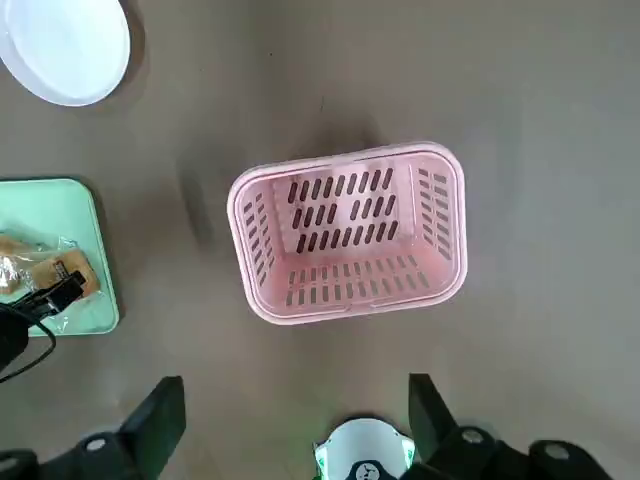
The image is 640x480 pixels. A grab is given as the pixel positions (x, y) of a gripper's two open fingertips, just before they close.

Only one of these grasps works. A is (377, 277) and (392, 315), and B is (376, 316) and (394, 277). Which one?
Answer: A

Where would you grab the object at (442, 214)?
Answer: [[338, 143], [341, 172]]

